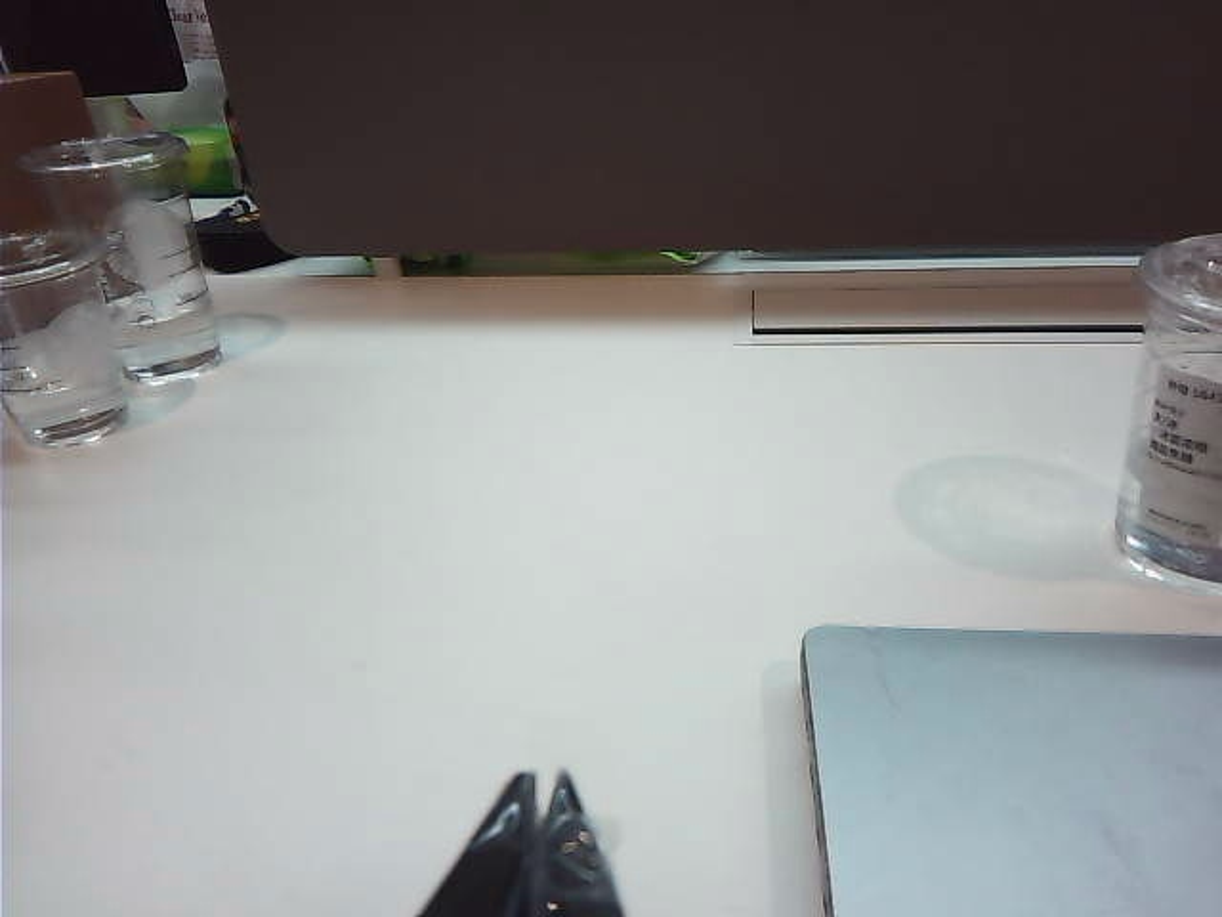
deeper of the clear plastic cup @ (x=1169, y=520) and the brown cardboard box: brown cardboard box
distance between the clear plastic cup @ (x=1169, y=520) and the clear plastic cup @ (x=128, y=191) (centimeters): 57.8
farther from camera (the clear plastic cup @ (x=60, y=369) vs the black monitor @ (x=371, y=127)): black monitor
